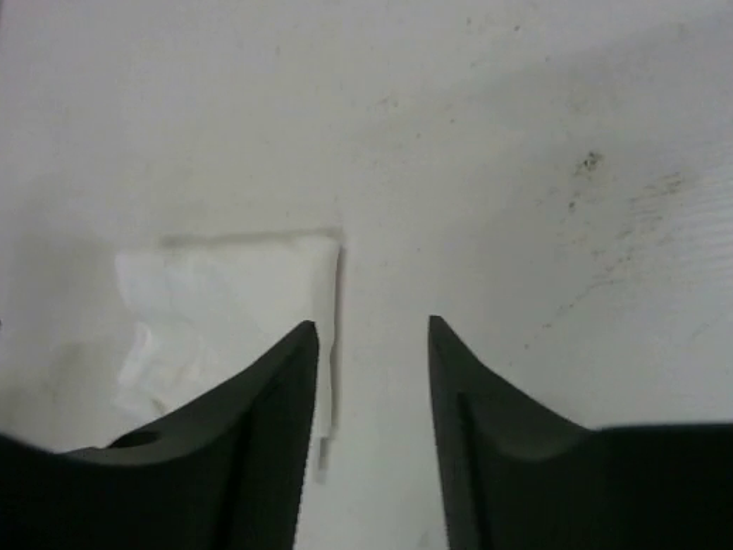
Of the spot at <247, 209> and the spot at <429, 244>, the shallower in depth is the spot at <429, 244>.
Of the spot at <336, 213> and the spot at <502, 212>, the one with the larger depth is the spot at <336, 213>.
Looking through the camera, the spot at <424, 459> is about 25 cm away.
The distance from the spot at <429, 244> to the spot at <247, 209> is 14 cm.
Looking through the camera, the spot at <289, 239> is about 32 cm away.
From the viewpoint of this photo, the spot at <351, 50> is 31 cm away.
